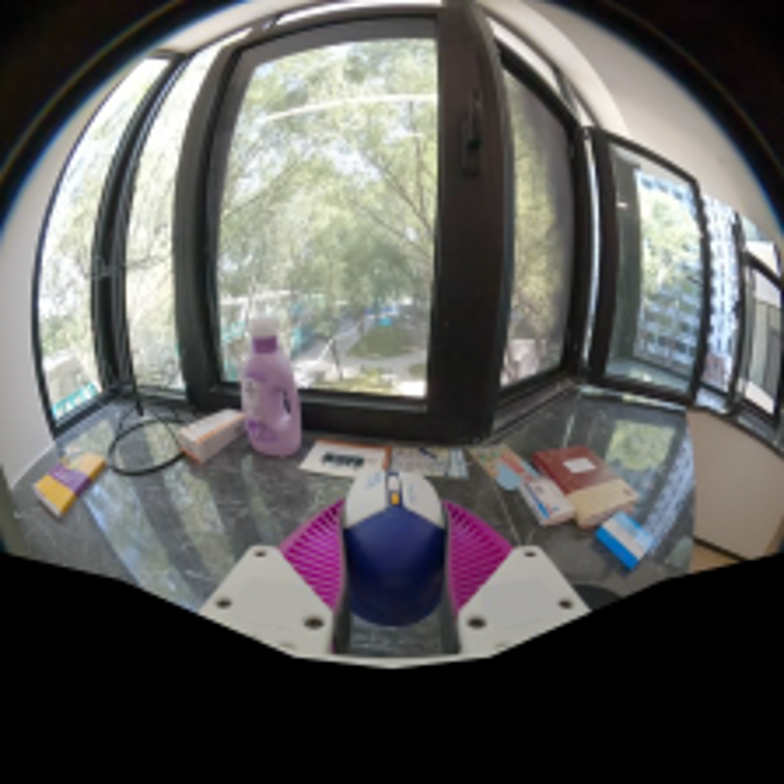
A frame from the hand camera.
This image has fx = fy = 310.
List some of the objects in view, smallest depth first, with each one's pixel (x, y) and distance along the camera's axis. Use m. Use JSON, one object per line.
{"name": "blue and white box", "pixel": [621, 533], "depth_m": 0.341}
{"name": "blue and white box", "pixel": [544, 498], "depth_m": 0.453}
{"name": "dark red booklet", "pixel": [572, 467], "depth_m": 0.523}
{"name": "purple plastic bottle", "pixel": [271, 397], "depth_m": 0.546}
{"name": "beige box", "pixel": [211, 435], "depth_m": 0.550}
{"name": "white card", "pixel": [323, 456], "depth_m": 0.594}

